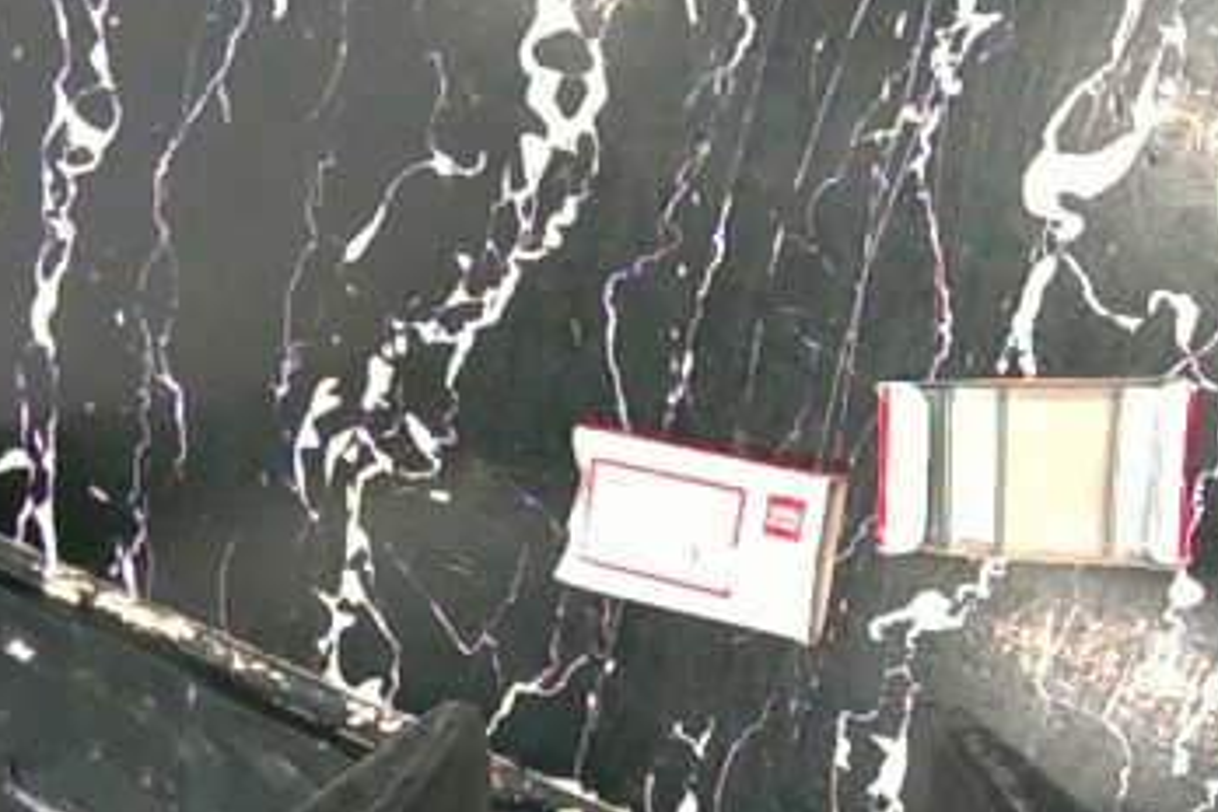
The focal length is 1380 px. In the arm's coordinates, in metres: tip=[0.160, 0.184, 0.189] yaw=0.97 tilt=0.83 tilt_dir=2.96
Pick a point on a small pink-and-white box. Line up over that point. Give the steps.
Small pink-and-white box: pixel (705, 533)
Going straight down, the gripper lands at: (1019, 560)
Gap right in the image ≈ -0.073 m
Gap up in the image ≈ 0.004 m
Image right, in the arm's axes = (cos(yaw), sin(yaw)) = (cos(0.97), sin(0.97)) = (0.565, 0.825)
Image up, in the arm's axes = (-sin(yaw), cos(yaw)) = (-0.825, 0.565)
Move = gap right × image right + gap up × image up = -0.073 × (0.565, 0.825) + 0.004 × (-0.825, 0.565) = (-0.045, -0.058) m
Goal = tip + move = (0.160, 0.184) + (-0.045, -0.058) = (0.115, 0.126) m
Length of the move = √((-0.045)² + (-0.058)²) = 0.073 m
Lined up to begin with (within 0.02 m)? 0.073 ≥ 0.02, so no
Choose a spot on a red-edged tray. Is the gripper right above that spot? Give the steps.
Red-edged tray: pixel (1062, 474)
Going straight down, the gripper lands at: (1019, 560)
Gap right in the image ≈ 0.009 m
Gap up in the image ≈ 0.019 m
Image right, in the arm's axes = (cos(yaw), sin(yaw)) = (cos(0.97), sin(0.97)) = (0.565, 0.825)
Image up, in the arm's axes = (-sin(yaw), cos(yaw)) = (-0.825, 0.565)
Move = gap right × image right + gap up × image up = 0.009 × (0.565, 0.825) + 0.019 × (-0.825, 0.565) = (-0.011, 0.018) m
Goal = tip + move = (0.160, 0.184) + (-0.011, 0.018) = (0.149, 0.202) m
Length of the move = √((-0.011)² + 0.018²) = 0.021 m
Lined up (within 0.02 m)? 0.021 ≥ 0.02, so no
